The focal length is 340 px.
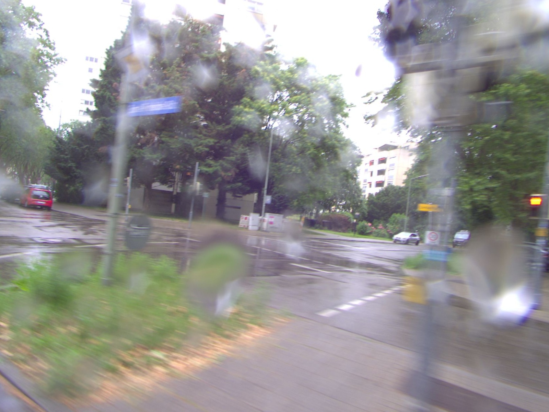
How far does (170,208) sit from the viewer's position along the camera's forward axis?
43.2m

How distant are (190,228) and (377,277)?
15.0 metres

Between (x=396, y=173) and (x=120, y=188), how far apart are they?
60.4m

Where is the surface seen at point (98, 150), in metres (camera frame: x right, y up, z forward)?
(-16.42, 4.97, 31.50)

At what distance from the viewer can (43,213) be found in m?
25.1

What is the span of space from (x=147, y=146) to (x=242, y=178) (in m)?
9.49

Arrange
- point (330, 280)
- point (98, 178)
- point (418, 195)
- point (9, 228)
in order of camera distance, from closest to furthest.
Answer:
point (330, 280) < point (9, 228) < point (98, 178) < point (418, 195)

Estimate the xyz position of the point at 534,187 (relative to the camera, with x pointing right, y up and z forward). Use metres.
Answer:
(19.61, 1.29, 25.97)

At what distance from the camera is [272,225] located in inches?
1132

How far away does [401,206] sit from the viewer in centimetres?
6041

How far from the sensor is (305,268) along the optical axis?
1080cm

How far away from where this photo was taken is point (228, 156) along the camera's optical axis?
3003cm

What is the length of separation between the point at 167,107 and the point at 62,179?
34.4m

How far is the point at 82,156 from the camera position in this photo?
36470mm

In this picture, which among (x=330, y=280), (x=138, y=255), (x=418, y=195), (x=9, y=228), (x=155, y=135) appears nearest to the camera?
(x=138, y=255)

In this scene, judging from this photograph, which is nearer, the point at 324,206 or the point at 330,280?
the point at 330,280

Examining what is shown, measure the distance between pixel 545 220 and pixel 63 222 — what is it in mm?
40797

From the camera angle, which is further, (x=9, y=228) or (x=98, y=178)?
(x=98, y=178)

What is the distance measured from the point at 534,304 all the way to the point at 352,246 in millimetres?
15248

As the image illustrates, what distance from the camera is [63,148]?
105 ft

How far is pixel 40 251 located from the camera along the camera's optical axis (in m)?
7.47

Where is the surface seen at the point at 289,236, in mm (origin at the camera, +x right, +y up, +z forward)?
(1260, -2432, 27755)

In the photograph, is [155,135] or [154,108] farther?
[155,135]
